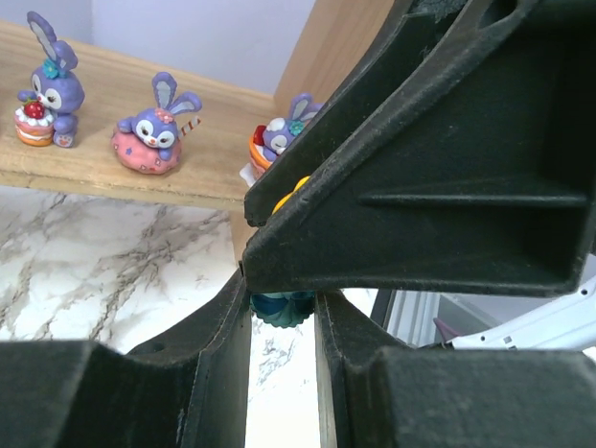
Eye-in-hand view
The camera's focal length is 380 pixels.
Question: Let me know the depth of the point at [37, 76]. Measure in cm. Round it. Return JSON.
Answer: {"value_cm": 27}

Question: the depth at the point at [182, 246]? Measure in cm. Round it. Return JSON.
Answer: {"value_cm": 55}

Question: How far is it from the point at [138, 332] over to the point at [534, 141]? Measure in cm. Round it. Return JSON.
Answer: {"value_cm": 46}

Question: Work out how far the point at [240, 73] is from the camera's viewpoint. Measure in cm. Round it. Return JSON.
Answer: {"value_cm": 66}

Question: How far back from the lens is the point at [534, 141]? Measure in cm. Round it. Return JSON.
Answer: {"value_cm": 9}

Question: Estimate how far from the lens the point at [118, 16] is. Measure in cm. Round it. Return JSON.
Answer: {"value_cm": 69}

